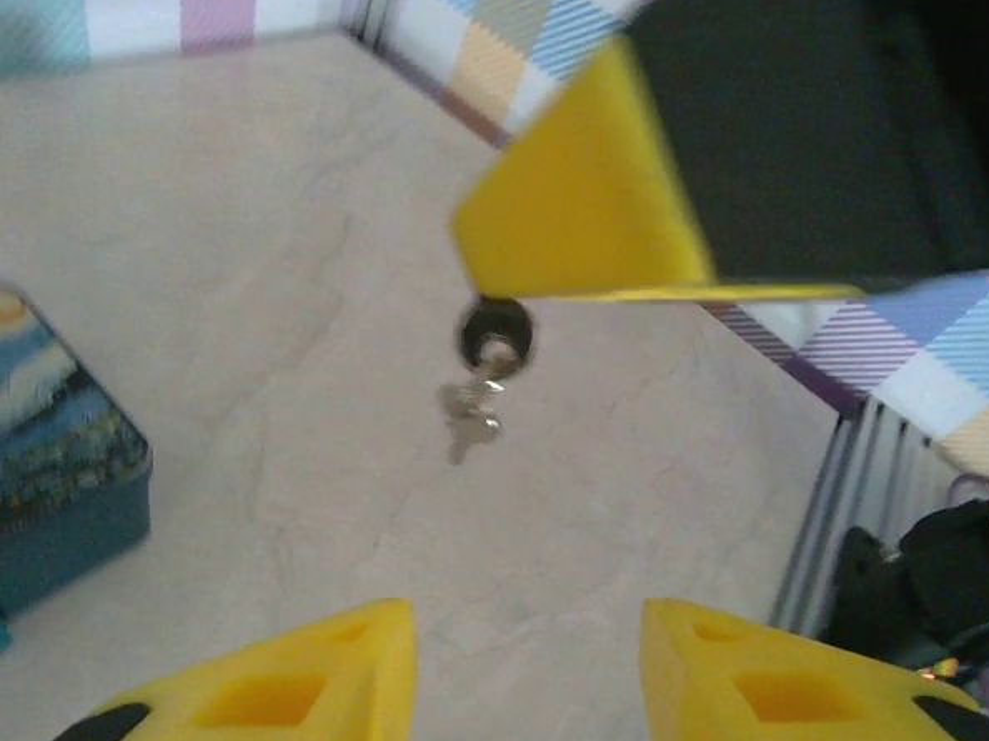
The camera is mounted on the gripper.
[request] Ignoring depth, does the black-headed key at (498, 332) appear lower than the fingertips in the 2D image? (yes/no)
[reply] No
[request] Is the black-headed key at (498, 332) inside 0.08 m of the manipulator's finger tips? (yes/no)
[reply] Yes
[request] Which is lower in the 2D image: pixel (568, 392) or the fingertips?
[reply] The fingertips
